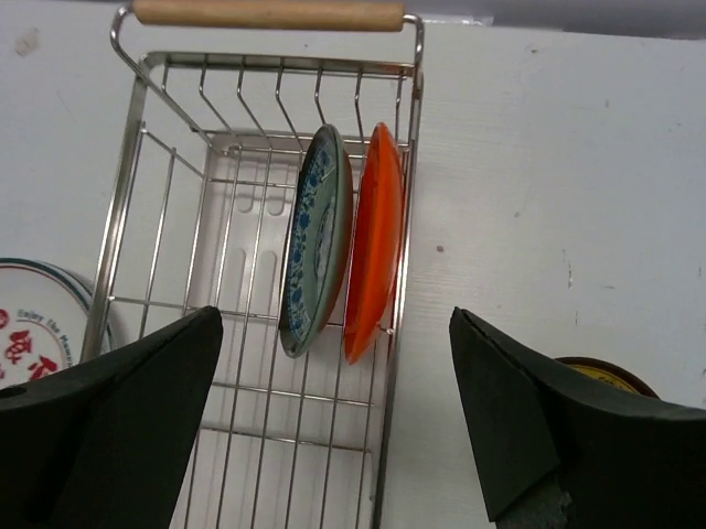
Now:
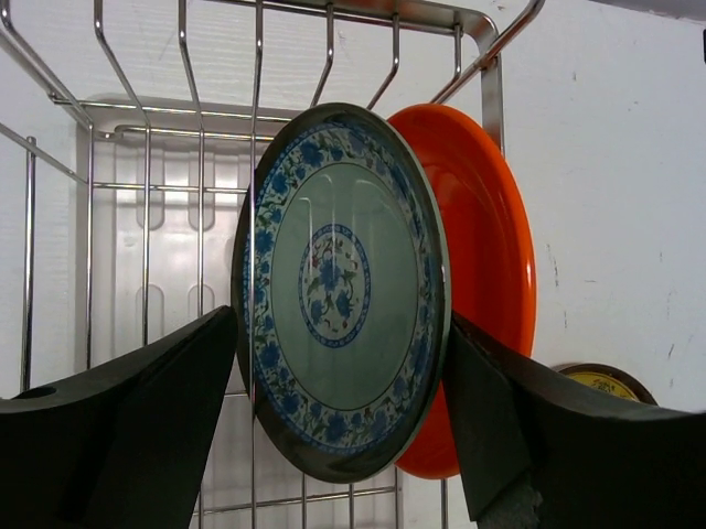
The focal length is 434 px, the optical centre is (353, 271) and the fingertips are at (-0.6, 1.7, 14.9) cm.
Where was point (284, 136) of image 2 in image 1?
[311, 148]
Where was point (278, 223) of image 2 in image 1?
[312, 207]
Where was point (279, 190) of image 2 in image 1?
[313, 184]
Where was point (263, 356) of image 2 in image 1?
[293, 296]
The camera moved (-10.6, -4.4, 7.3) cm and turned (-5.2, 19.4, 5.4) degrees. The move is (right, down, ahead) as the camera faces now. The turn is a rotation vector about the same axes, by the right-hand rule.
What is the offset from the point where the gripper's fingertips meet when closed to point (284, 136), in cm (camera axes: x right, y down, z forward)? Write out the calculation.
Same point in image 1: (311, 148)
Lens distortion: small
With the camera's turn undone = (311, 148) rotated by (5.2, -19.4, -5.4) degrees = (131, 101)
Shift in x = 131 - 284 = -153 px
Pixels from centre = 131 - 353 = -222 px
Depth = (focal length * move right - pixels from centre * move ahead) / shift = (434 * (-10.6) - (-222) * 7.3) / (-153) = (-4600.4 - (-1620.6)) / (-153) = -2979.8 / (-153) = 19.5 cm
Right of the camera = (x - centre x) * depth / focal length = (284 - 353) * 19.5 / 434 = -3.1 cm
Down from the camera = (y - centre y) * depth / focal length = (136 - 271) * 19.5 / 434 = -6.1 cm
Offset = (right, down, depth) - fingertips = (-3.1, -6.1, 19.5) - (-0.6, 1.7, 14.9) = (-2.5, -7.8, 4.6) cm
Between the fingers? no
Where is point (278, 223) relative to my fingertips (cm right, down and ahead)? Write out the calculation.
Same point in image 1: (312, 207)
Lens distortion: small
With the camera's turn undone = (312, 207) rotated by (5.2, -19.4, -5.4) degrees = (141, 169)
Shift in x = 141 - 278 = -137 px
Pixels from centre = 141 - 353 = -212 px
Depth = (focal length * move right - pixels from centre * move ahead) / shift = (434 * (-10.6) - (-212) * 7.3) / (-137) = (-4600.4 - (-1547.6)) / (-137) = -3052.8 / (-137) = 22.3 cm
Right of the camera = (x - centre x) * depth / focal length = (278 - 353) * 22.3 / 434 = -3.9 cm
Down from the camera = (y - centre y) * depth / focal length = (223 - 271) * 22.3 / 434 = -2.5 cm
Offset = (right, down, depth) - fingertips = (-3.9, -2.5, 22.3) - (-0.6, 1.7, 14.9) = (-3.3, -4.2, 7.4) cm
Between the fingers? no
